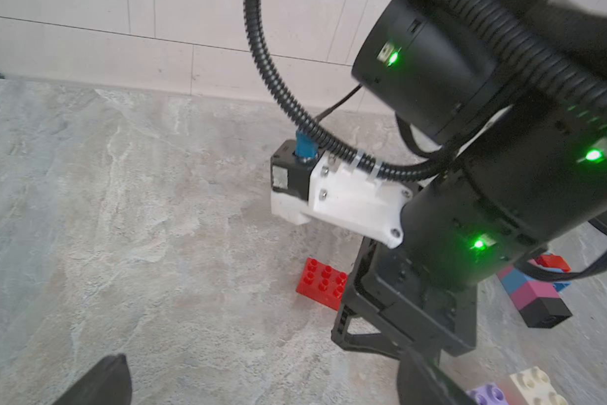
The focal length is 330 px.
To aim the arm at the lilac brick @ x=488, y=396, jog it 14.9 cm to the right and 13.4 cm down.
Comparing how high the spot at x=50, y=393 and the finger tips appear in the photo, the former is lower.
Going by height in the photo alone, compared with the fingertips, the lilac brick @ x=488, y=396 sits lower.
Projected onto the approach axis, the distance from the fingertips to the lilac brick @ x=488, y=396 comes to 7.3 cm.
